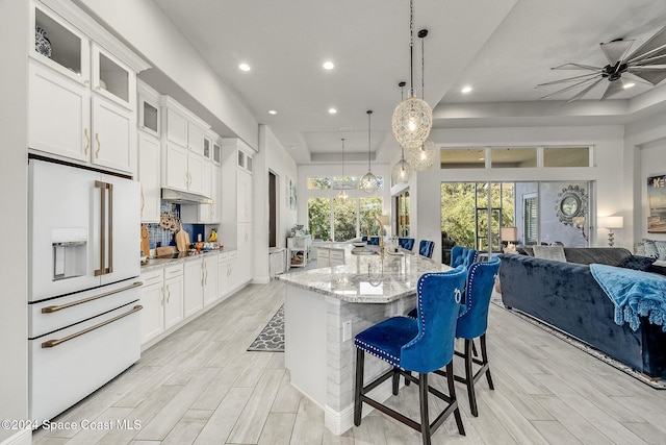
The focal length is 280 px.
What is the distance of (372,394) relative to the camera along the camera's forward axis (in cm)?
203

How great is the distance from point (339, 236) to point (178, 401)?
848 centimetres

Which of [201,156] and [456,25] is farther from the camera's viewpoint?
[201,156]

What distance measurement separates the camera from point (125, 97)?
2.61m

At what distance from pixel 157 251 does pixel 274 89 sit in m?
3.04

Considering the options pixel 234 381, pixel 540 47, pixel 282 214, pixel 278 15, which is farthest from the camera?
pixel 282 214

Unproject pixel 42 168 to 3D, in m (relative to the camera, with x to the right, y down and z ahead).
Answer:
(-1.84, -0.34, 1.80)

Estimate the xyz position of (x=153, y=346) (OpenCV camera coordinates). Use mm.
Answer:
(-1937, 1337, 3064)

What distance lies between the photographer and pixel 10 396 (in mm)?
1585

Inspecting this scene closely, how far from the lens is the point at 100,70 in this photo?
99.7 inches

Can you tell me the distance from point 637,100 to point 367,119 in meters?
5.47

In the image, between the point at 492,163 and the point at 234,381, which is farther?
the point at 492,163

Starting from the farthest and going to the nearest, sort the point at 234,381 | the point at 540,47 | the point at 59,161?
1. the point at 540,47
2. the point at 234,381
3. the point at 59,161

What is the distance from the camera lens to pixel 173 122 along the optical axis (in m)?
3.65

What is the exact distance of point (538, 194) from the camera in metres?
6.75

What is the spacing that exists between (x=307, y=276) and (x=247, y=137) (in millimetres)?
4185

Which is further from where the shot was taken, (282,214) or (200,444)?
(282,214)

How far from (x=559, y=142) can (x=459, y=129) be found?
93.1 inches

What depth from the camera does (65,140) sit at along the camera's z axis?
2.01m

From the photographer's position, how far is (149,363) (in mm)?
2699

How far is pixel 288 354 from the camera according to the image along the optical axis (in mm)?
2320

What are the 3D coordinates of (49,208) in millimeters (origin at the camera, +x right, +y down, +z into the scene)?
(-1826, -87, 1828)

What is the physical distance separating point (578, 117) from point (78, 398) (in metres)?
8.95
